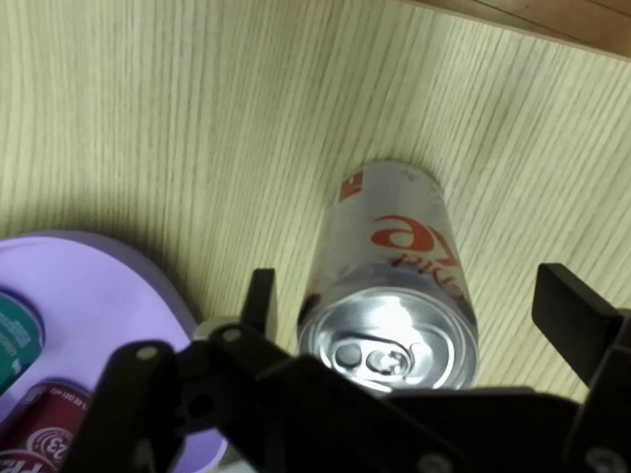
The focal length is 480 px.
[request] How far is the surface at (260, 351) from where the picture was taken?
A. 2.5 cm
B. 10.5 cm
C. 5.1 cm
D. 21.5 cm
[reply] B
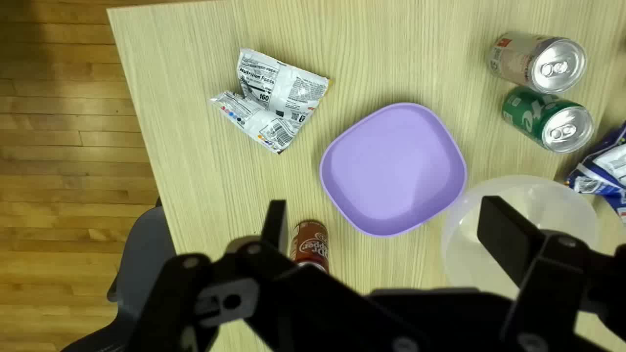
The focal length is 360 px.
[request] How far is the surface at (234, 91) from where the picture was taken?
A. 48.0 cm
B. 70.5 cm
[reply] A
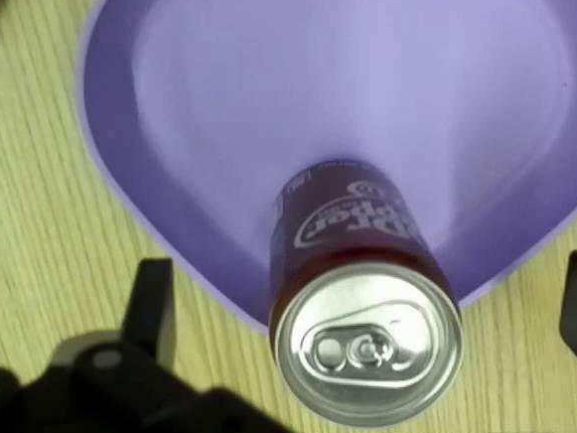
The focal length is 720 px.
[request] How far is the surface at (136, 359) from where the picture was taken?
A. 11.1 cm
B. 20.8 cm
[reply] A
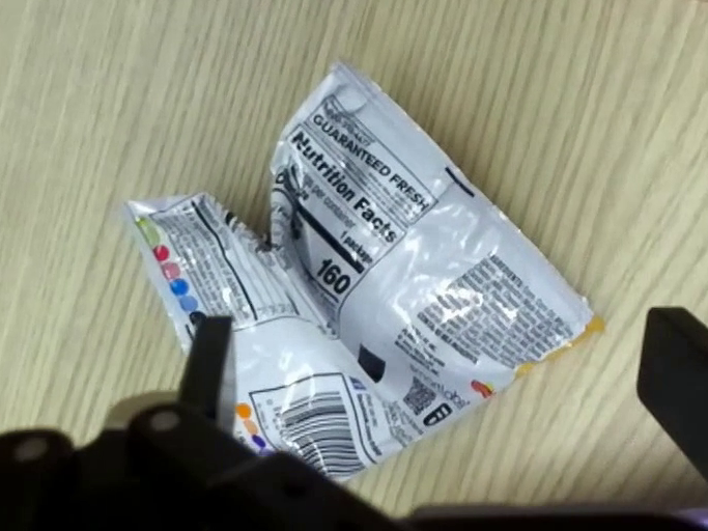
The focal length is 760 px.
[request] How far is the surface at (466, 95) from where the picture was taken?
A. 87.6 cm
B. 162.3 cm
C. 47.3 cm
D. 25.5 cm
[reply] D
